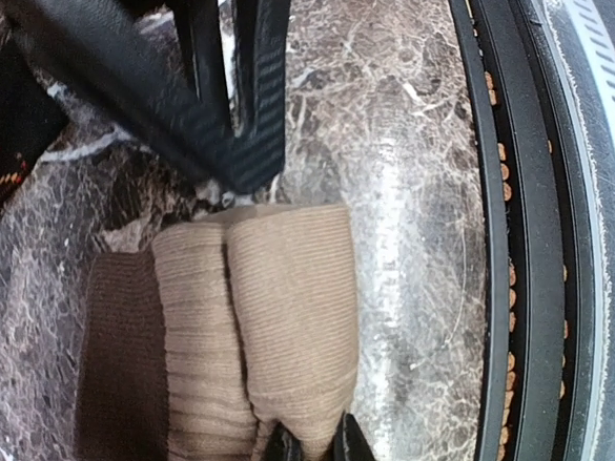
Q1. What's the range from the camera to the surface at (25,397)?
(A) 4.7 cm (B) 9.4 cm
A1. B

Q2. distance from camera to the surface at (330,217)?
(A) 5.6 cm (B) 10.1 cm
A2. B

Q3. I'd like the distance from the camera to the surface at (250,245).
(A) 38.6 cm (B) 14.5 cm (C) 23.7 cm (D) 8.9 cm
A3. D

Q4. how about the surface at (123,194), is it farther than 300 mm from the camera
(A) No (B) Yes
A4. A

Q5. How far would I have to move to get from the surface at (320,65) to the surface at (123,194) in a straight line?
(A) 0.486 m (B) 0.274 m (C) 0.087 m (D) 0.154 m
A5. C

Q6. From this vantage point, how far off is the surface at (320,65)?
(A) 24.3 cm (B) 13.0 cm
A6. B

